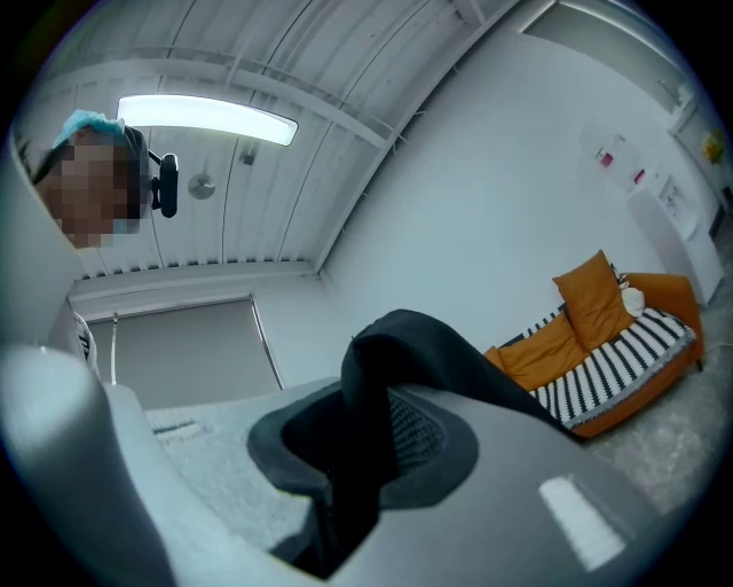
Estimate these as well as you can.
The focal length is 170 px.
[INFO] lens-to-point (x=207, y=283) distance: 179cm
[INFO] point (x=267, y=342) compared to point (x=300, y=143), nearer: Point (x=300, y=143)
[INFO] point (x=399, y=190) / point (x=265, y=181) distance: 145cm
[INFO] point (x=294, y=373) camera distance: 190cm
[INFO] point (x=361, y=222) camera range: 221cm
